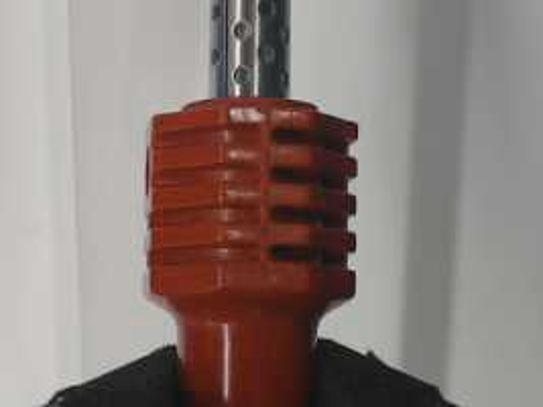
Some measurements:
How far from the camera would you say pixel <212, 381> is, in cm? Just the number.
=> 14.6
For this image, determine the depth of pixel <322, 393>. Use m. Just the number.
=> 0.142
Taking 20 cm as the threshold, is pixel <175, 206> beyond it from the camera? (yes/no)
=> No.
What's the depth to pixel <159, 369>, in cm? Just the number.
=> 13.9
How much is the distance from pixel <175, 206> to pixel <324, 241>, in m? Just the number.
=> 0.017
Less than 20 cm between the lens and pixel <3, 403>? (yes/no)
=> No.
